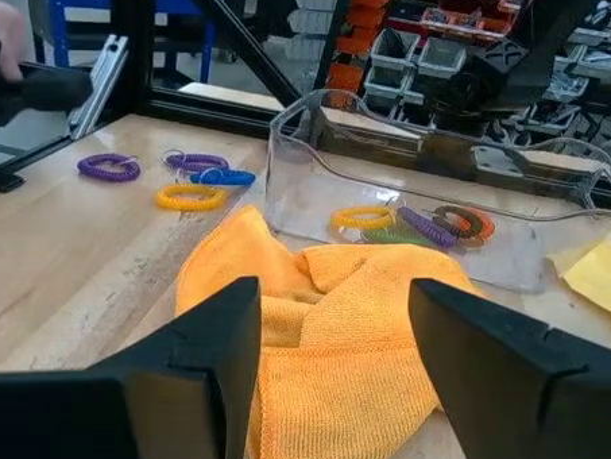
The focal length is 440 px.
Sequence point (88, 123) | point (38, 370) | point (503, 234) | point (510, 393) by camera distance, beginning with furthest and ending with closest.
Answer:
point (88, 123) → point (503, 234) → point (38, 370) → point (510, 393)

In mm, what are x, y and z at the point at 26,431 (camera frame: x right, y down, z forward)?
(-22, 16, 33)

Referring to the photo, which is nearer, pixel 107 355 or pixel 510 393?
pixel 510 393

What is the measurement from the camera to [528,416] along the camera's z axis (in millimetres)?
63

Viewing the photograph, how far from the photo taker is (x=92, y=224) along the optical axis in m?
0.343

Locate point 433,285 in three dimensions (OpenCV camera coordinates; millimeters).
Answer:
(27, 12, 95)

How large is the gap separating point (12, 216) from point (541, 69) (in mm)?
523

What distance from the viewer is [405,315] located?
269mm

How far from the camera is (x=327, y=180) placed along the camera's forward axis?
13.10 inches

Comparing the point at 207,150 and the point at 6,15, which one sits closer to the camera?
the point at 6,15

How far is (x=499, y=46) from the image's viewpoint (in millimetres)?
468

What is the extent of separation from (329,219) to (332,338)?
4.80 inches

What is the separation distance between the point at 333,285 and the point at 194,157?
0.797ft

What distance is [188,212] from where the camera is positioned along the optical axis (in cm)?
38.8

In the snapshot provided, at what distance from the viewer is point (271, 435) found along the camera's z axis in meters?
0.216

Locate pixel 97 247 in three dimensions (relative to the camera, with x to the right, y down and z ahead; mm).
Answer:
(-158, 14, 323)

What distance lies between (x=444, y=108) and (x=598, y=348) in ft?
1.512

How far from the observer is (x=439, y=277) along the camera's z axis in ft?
0.931

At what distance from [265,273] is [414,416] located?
12.7 centimetres

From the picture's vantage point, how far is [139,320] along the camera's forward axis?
0.274 metres

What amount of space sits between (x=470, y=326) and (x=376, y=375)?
0.596 feet

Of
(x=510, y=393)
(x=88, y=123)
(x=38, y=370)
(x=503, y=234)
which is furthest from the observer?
(x=88, y=123)

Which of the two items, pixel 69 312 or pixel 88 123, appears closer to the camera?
pixel 69 312
